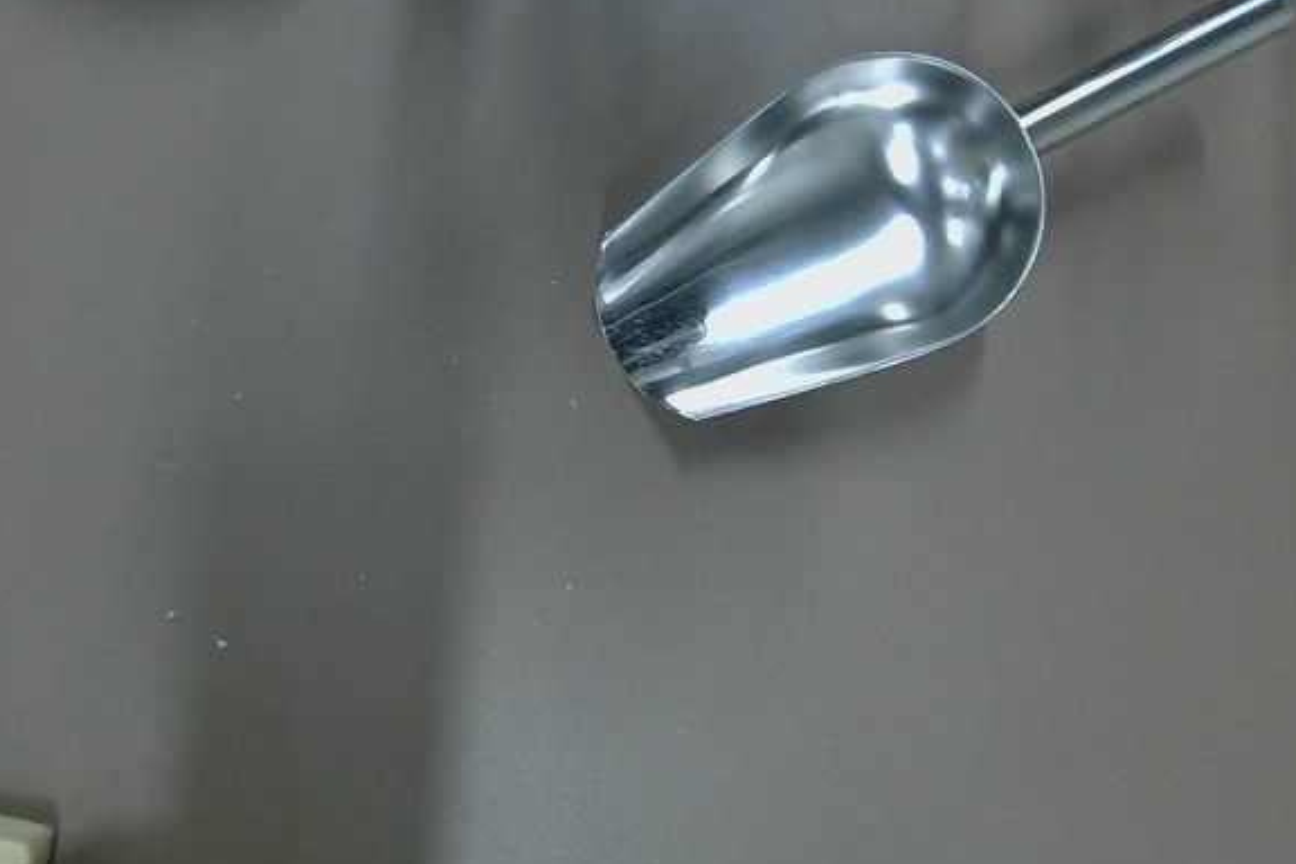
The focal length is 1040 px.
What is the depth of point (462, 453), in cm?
35.7
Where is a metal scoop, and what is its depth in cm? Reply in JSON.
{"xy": [862, 223], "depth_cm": 34.3}
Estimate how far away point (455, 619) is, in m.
0.352
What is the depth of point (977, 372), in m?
0.365
